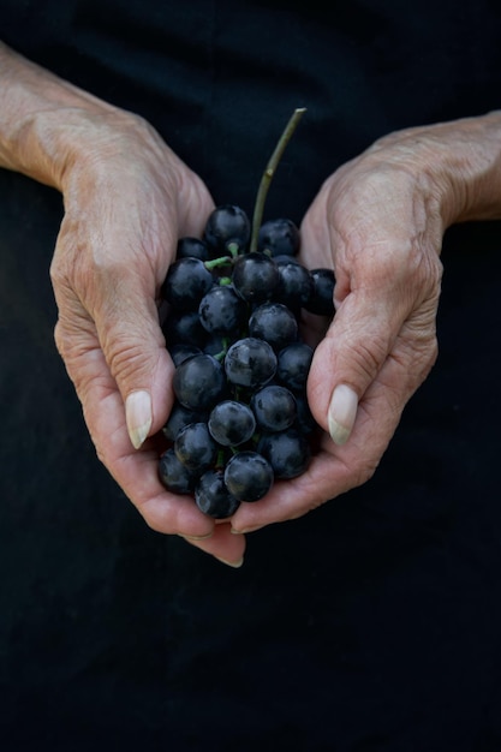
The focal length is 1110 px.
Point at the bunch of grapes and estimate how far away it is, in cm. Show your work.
Location: (238, 360)
Opposite edges: (226, 517), (245, 214)
Size in pixels = √((245 − 226)² + (517 − 214)²) = 304 px
True size ≈ 12.0 cm
Distance = focal length × true size / size in pixels = 1110 × 12.0 / 304 = 43.8 cm
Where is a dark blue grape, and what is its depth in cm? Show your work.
Location: (200, 382)
Opposite edges: (190, 409), (209, 356)
Size in pixels = √((209 − 190)² + (409 − 356)²) = 56 px
True size ≈ 2.2 cm
Distance = focal length × true size / size in pixels = 1110 × 2.2 / 56 = 43.6 cm
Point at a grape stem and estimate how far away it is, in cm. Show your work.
Location: (270, 174)
Opposite edges: (249, 249), (298, 107)
Size in pixels = √((298 − 249)² + (249 − 107)²) = 150 px
True size ≈ 6.1 cm
Distance = focal length × true size / size in pixels = 1110 × 6.1 / 150 = 45.1 cm
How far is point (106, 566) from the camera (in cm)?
54.8
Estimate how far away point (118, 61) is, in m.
0.528
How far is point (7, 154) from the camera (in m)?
0.530
